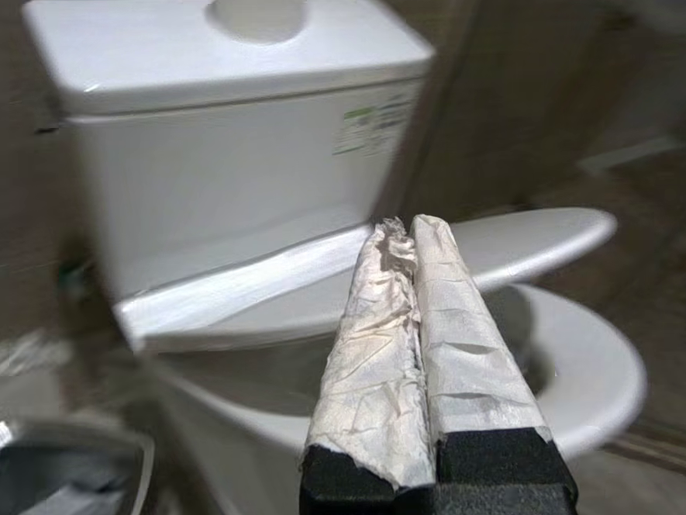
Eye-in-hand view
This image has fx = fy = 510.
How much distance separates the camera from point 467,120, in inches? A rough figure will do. 45 in
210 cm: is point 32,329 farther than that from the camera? no
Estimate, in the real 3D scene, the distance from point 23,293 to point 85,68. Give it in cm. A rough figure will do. 59 cm
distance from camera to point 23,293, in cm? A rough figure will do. 91 cm
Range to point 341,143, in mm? 676 mm
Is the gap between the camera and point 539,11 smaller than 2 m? yes
